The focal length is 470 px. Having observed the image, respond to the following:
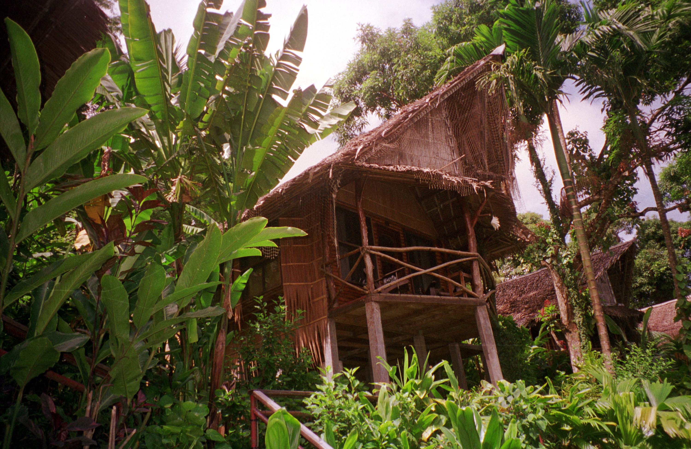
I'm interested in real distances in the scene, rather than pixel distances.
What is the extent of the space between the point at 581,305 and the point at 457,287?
16.5 ft

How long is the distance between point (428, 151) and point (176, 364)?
6.49 metres

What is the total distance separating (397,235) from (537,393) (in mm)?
4587

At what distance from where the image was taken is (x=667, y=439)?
514 centimetres

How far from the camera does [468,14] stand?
17547 millimetres

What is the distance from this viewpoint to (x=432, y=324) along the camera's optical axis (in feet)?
29.0

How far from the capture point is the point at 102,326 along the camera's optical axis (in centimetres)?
251

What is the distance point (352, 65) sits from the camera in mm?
18484

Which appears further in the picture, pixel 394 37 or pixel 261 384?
pixel 394 37

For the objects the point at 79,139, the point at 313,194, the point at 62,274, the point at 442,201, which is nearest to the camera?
the point at 79,139

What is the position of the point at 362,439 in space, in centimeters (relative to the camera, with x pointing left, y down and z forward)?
(-12, 155, 341)

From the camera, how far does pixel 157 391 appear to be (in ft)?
9.64

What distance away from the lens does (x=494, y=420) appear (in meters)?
3.30

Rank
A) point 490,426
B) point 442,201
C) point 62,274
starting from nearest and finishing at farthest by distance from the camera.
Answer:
point 62,274
point 490,426
point 442,201

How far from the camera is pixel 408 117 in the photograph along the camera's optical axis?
8.07 meters

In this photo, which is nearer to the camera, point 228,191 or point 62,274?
point 62,274

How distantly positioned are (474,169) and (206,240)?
7775 mm

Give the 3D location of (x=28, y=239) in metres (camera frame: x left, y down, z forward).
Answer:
(2.23, 0.11, 3.34)

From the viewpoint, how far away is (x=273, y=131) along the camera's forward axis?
4.68 m

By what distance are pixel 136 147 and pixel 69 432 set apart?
3.36 metres

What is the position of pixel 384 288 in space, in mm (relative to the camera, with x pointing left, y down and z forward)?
(-567, 929, 6852)

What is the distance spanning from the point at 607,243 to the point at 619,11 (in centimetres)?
540
